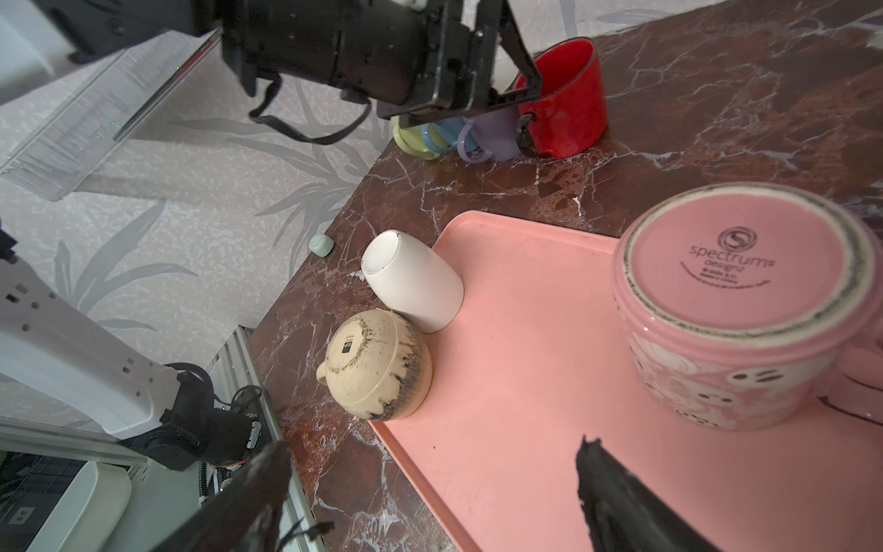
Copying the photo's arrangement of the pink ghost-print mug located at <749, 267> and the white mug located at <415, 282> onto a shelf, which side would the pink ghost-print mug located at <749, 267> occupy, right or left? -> Right.
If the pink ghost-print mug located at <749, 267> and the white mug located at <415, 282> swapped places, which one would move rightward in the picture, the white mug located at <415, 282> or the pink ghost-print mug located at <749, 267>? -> The white mug.
